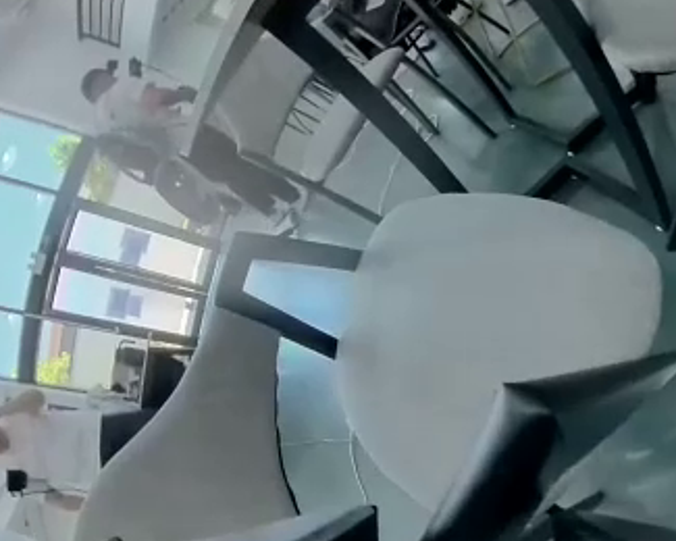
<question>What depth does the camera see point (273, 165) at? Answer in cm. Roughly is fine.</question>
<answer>About 101 cm.</answer>
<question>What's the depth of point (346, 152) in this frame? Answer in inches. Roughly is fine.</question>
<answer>It's about 34 in away.</answer>
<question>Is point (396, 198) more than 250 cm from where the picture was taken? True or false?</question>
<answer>false</answer>
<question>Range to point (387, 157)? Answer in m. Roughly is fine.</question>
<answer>It's about 1.60 m away.</answer>
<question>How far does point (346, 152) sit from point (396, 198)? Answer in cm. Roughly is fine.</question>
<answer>That's roughly 58 cm.</answer>
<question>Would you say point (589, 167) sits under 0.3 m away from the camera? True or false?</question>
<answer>false</answer>
